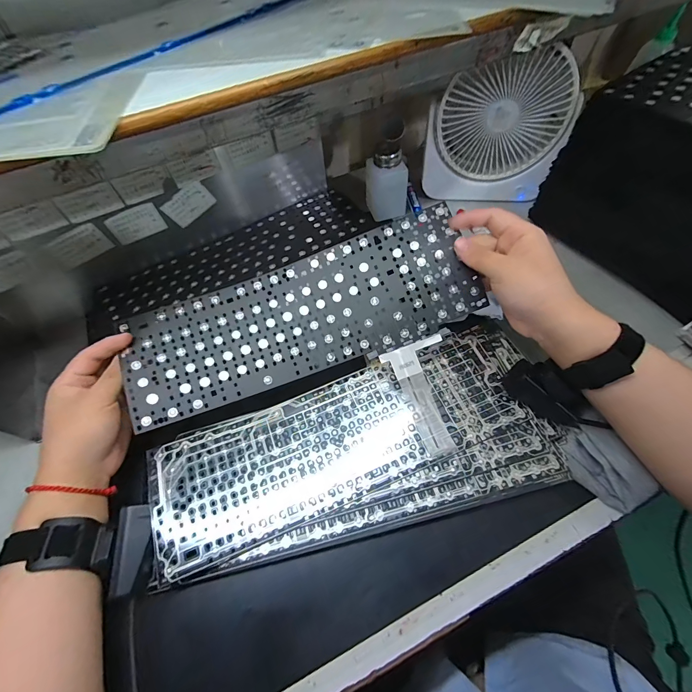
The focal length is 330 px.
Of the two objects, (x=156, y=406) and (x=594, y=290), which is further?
(x=594, y=290)

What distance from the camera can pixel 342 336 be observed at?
347 millimetres

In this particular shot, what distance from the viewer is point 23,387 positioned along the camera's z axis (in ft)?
1.332

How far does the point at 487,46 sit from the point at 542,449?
375 millimetres

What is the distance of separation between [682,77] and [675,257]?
188mm

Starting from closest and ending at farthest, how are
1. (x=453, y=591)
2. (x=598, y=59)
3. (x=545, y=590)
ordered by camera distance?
(x=453, y=591), (x=545, y=590), (x=598, y=59)

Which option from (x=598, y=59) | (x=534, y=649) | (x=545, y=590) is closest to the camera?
(x=534, y=649)

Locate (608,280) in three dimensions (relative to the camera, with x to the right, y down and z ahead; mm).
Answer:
(353, -88, 444)

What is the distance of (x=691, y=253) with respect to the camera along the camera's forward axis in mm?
351

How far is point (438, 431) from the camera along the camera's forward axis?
1.081 ft

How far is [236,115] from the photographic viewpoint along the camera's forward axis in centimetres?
25.9

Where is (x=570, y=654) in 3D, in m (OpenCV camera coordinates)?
(0.259, 0.356, 0.381)

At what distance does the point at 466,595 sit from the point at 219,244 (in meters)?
0.500

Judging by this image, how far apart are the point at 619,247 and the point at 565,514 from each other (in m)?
0.332

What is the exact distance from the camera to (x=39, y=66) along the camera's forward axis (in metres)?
0.288

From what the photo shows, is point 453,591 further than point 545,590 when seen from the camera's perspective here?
No

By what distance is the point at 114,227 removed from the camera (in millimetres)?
411

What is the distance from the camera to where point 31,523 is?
0.868 ft

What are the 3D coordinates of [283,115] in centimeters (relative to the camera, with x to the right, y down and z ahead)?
(-5.2, -19.0, 27.3)

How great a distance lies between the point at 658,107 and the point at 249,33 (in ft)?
1.345

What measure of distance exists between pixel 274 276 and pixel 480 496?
0.297 m

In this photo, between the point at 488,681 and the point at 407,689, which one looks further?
the point at 407,689

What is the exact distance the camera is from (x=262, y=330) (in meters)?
0.350
